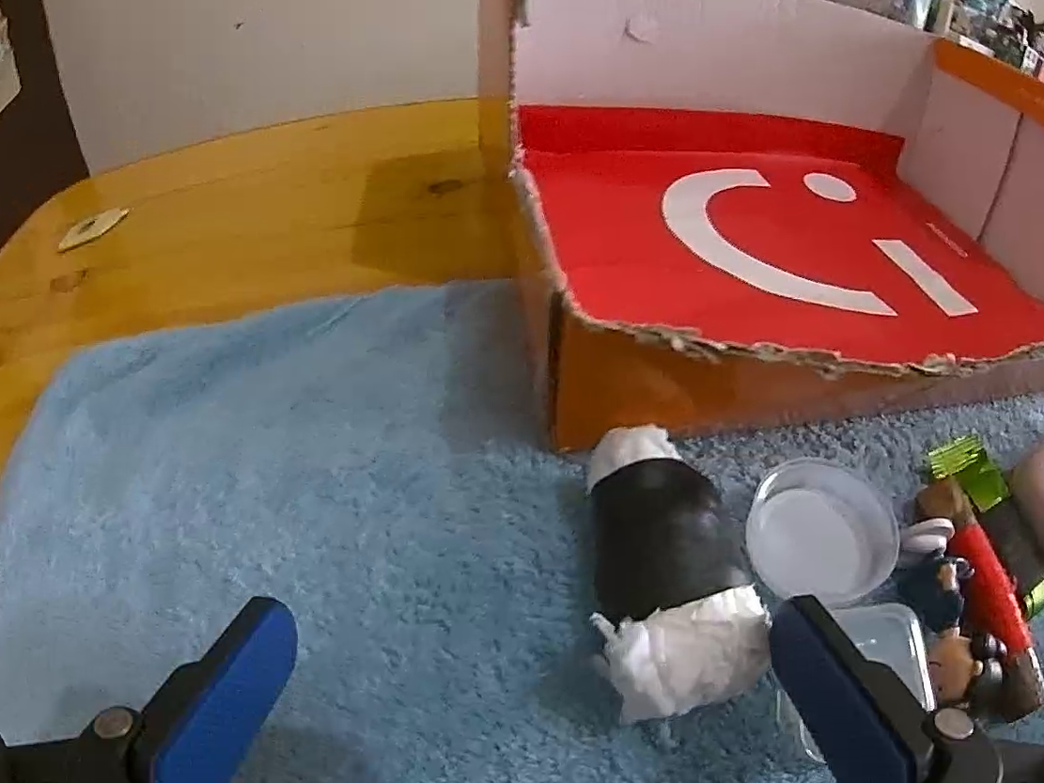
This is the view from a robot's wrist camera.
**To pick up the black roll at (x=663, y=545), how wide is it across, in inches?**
About 1.2 in.

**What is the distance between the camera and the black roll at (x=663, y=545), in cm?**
About 11.6 cm.

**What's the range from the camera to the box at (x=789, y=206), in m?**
About 0.253 m.

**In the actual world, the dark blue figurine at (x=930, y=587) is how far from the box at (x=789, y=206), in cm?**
About 21.0 cm.

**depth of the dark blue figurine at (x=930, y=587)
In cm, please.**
About 11.2 cm.

